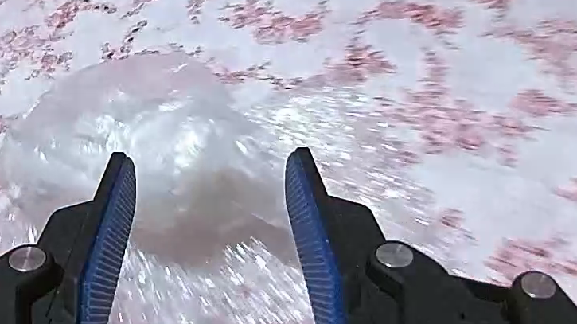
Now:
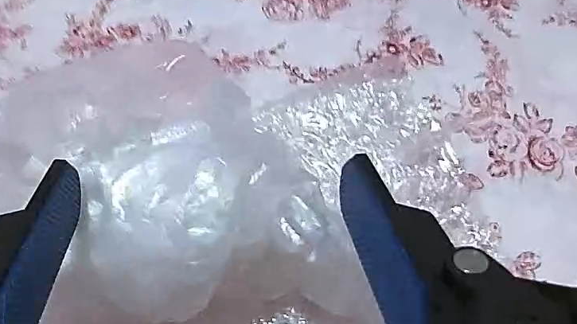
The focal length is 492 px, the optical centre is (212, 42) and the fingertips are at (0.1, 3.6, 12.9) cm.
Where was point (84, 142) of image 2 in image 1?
[110, 117]
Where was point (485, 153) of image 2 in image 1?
[422, 137]
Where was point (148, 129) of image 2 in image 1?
[157, 104]
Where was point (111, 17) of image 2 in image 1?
[136, 45]
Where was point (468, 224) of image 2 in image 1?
[403, 188]
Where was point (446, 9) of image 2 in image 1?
[400, 30]
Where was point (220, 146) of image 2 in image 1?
[215, 128]
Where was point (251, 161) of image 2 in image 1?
[239, 133]
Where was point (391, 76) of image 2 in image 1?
[350, 83]
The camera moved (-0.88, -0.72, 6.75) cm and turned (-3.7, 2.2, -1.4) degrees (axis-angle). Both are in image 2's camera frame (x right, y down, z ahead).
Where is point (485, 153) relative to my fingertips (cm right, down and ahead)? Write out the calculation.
In image 1: (422, 137)
Lens distortion: too large to triangulate
Depth ~ 15.7 cm
Right of the camera ~ 10.1 cm
Down from the camera ~ 4.1 cm
Offset = (right, down, depth) - fingertips = (10.1, 4.1, 15.7) - (0.1, 3.6, 12.9) = (10.0, 0.5, 2.8) cm
If I closed now, would that point be between the fingertips? no
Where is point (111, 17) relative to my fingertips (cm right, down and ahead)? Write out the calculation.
In image 1: (136, 45)
Lens distortion: small
Corrected for the turn = (136, 45) rotated by (3.7, -2.2, 1.4) degrees = (117, 11)
Parallax in x = 117 - 111 = 6 px, too small to triangulate
Depth ~ 25.0 cm
Right of the camera = (x - centre x) * depth / focal length = (111 - 212) * 25.0 / 492 = -5.1 cm
Down from the camera = (y - centre y) * depth / focal length = (17 - 42) * 25.0 / 492 = -1.3 cm
Offset = (right, down, depth) - fingertips = (-5.1, -1.3, 25.0) - (0.1, 3.6, 12.9) = (-5.2, -4.9, 12.1) cm
If I closed now, would that point be between the fingertips? no
